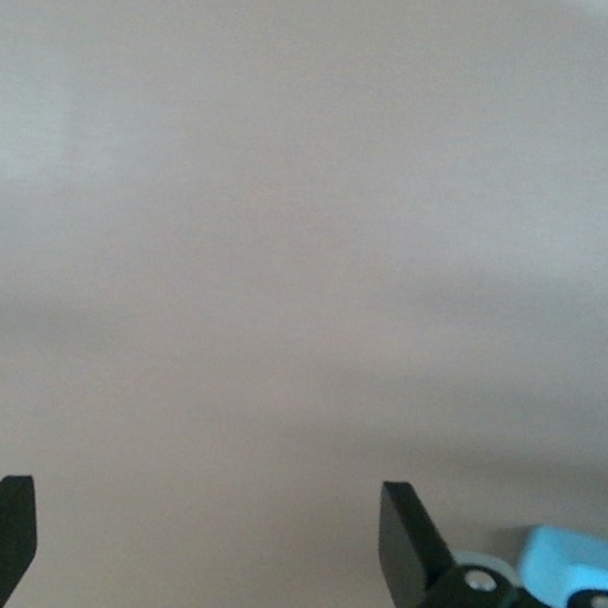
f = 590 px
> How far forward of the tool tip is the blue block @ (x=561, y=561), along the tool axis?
26.8 cm
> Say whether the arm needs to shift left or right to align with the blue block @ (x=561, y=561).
right
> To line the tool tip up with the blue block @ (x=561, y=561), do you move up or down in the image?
down
